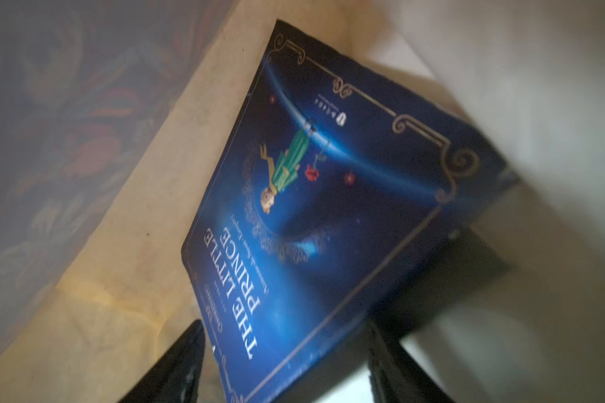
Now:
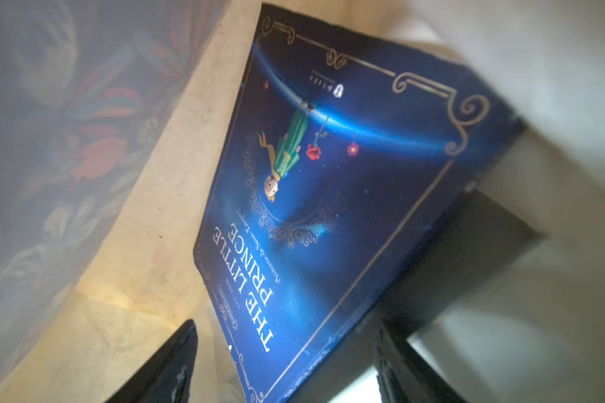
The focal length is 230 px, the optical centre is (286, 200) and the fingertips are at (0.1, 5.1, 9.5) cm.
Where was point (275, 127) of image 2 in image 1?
[277, 142]
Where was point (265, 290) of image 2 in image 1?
[253, 298]
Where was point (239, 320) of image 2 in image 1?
[224, 323]
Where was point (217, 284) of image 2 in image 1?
[205, 285]
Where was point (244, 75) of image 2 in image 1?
[252, 85]
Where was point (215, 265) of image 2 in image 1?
[204, 266]
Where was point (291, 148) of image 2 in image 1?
[290, 165]
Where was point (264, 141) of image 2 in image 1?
[264, 153]
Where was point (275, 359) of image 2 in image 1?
[257, 366]
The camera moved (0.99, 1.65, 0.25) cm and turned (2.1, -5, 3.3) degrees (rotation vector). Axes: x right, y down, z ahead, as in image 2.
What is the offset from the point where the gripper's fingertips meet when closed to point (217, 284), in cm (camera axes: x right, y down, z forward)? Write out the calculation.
Match in image 1: (205, 285)
Lens distortion: small
Without the rotation = (205, 285) rotated by (-2.1, 5, -3.3) degrees = (231, 296)
Disparity in x = 231 - 217 = 14 px
Pixels from centre = 231 - 286 = -55 px
Depth = (focal length * move right - pixels from centre * move ahead) / disparity = (230 * 0.99 - (-55) * 0.25) / 14 = (227.7 - (-13.75)) / 14 = 241.45 / 14 = 17.2 cm
Right of the camera ~ -5.2 cm
Down from the camera ~ 5.9 cm
From the fingertips = (right, down, depth) - fingertips = (-5.2, 5.9, 17.2) - (0.1, 5.1, 9.5) = (-5.3, 0.8, 7.7) cm
If I closed now, would that point be between the fingertips? no
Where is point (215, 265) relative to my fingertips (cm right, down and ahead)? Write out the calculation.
Match in image 1: (204, 266)
Lens distortion: small
Without the rotation = (204, 266) rotated by (-2.1, 5, -3.3) degrees = (229, 277)
Disparity in x = 229 - 215 = 14 px
Pixels from centre = 229 - 286 = -57 px
Depth = (focal length * move right - pixels from centre * move ahead) / disparity = (230 * 0.99 - (-57) * 0.25) / 14 = (227.7 - (-14.25)) / 14 = 241.95 / 14 = 17.3 cm
Right of the camera ~ -5.3 cm
Down from the camera ~ 4.6 cm
From the fingertips = (right, down, depth) - fingertips = (-5.3, 4.6, 17.3) - (0.1, 5.1, 9.5) = (-5.4, -0.5, 7.8) cm
If I closed now, would that point be between the fingertips? no
